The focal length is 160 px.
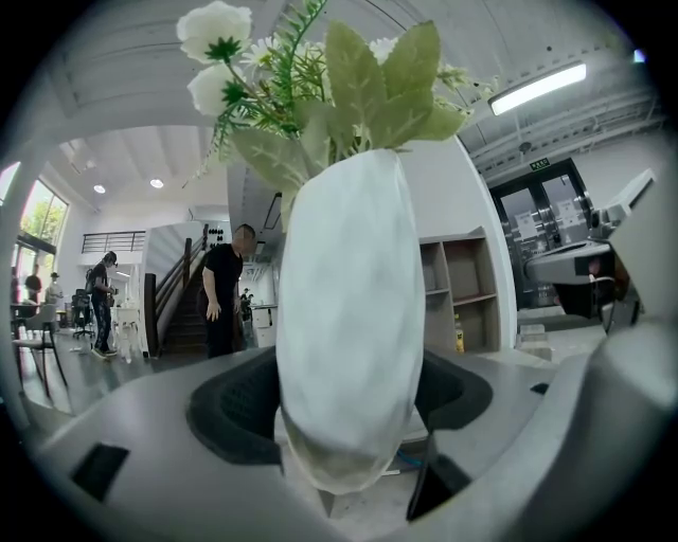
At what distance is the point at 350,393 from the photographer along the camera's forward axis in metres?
0.050

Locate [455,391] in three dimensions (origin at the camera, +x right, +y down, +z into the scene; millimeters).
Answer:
(48, 51, 49)

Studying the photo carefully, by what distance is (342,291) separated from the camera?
0.057 meters

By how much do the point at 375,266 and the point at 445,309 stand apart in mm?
685

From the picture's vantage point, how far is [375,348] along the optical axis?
5.4 centimetres

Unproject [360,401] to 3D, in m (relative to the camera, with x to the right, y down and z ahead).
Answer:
(0.008, 0.049, 0.049)

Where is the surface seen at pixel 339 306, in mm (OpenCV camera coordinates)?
(0, 13, 56)

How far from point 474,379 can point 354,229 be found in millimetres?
76

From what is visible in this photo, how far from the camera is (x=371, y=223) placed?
0.061 meters

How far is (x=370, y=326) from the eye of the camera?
0.055 meters

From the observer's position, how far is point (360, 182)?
6.3 centimetres

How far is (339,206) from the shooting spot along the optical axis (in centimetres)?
6.2

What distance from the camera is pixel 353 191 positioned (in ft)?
0.203

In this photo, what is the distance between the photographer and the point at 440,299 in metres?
0.586
